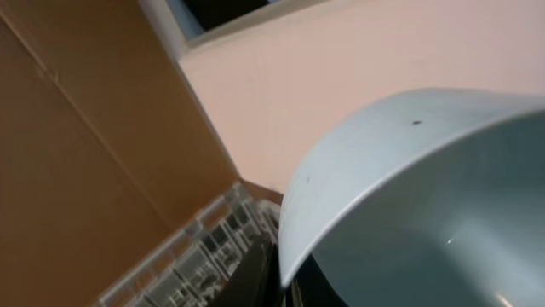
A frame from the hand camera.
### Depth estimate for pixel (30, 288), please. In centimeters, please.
~50.5 centimeters

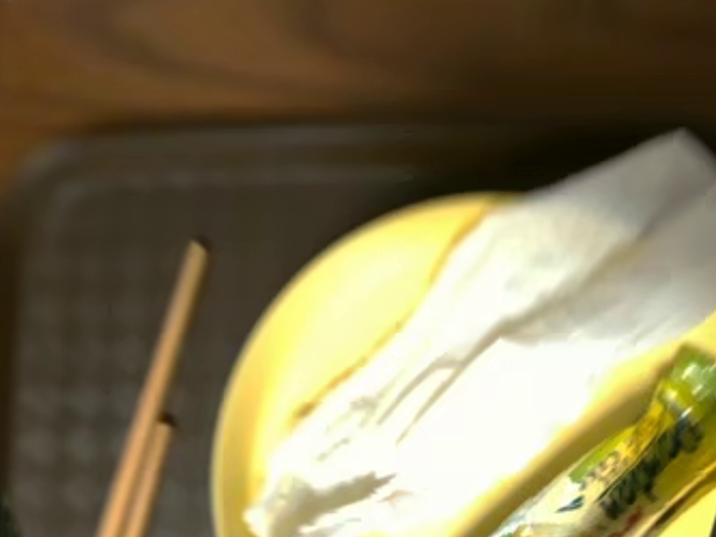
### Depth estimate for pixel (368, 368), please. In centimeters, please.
~24.5 centimeters

